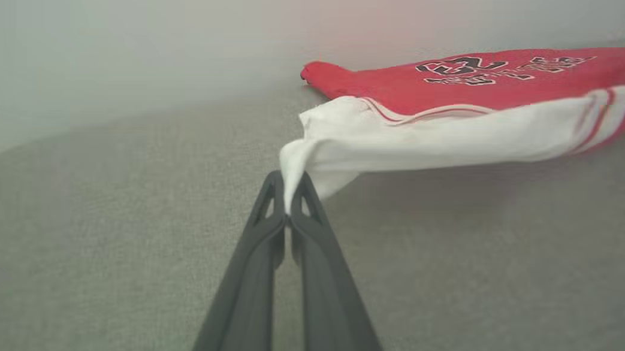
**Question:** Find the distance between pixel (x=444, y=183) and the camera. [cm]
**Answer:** 22.0 centimetres.

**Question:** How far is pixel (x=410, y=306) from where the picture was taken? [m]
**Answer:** 0.163 metres.

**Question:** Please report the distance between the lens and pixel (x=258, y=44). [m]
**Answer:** 0.417 metres.

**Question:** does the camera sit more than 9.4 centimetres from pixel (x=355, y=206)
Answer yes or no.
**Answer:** Yes.

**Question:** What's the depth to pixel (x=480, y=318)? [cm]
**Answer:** 15.8 centimetres.

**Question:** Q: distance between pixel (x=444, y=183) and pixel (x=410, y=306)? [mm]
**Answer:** 97 millimetres.

